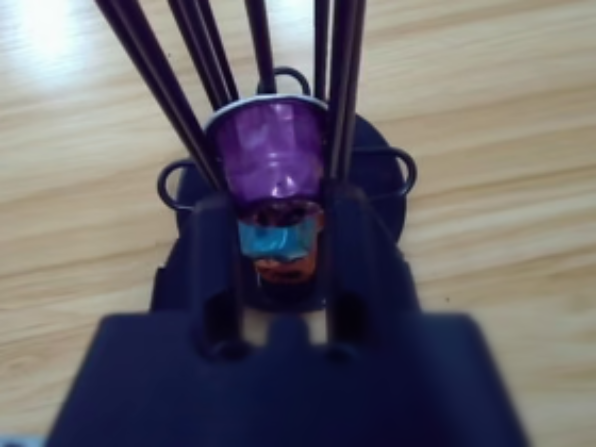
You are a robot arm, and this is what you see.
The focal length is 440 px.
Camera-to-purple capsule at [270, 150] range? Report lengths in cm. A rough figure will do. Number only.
11
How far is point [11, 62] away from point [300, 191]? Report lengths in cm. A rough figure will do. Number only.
24
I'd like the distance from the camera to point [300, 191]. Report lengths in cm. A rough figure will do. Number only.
11
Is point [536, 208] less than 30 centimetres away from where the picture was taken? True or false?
True.
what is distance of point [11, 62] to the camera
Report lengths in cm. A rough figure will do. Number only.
25
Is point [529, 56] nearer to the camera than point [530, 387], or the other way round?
point [530, 387]
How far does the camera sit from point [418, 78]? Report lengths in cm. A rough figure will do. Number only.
24
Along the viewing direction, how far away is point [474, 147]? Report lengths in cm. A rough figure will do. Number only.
22
